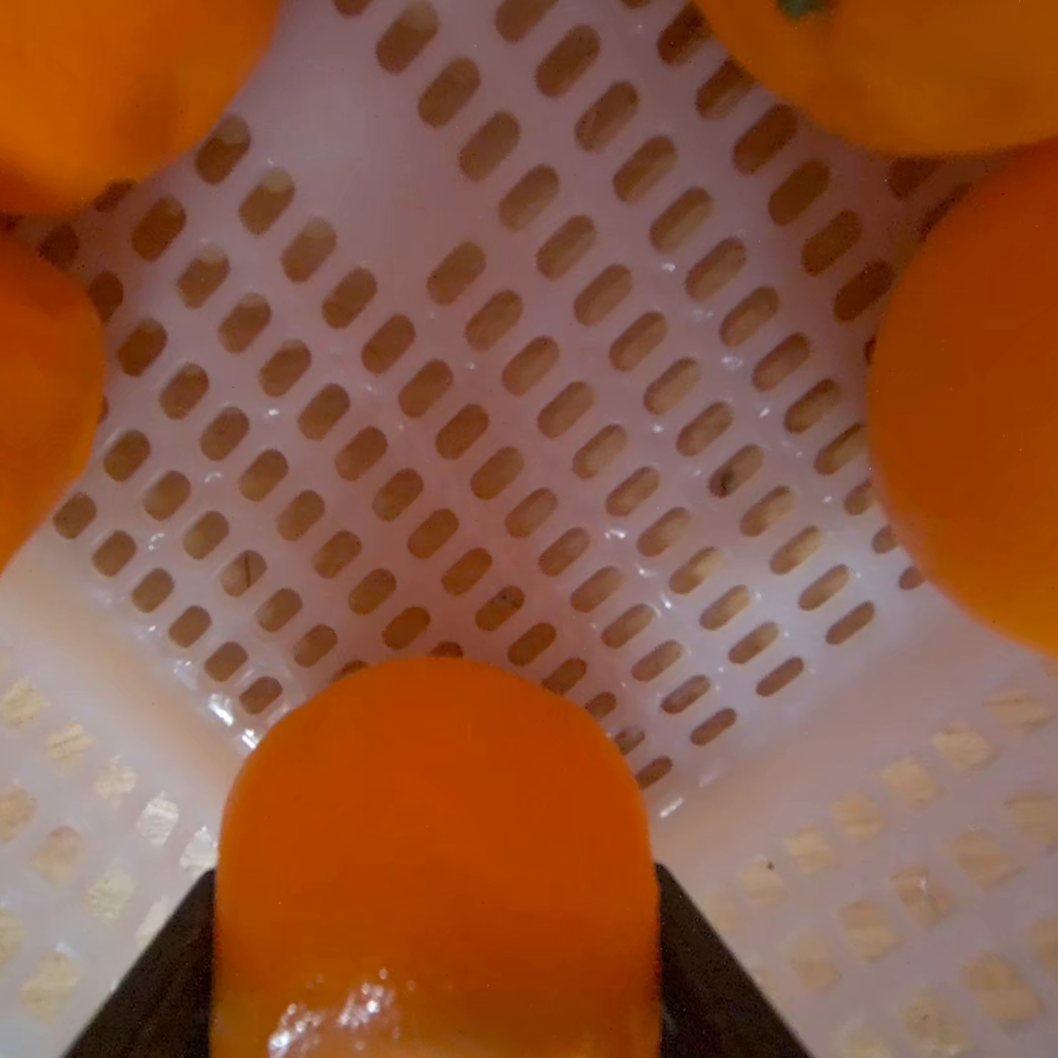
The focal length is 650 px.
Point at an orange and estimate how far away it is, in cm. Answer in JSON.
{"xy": [440, 984], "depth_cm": 6.5}
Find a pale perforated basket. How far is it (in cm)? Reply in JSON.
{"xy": [491, 305], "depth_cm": 9.5}
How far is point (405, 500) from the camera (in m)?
0.10
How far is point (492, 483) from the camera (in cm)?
10.3
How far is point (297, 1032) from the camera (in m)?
0.07
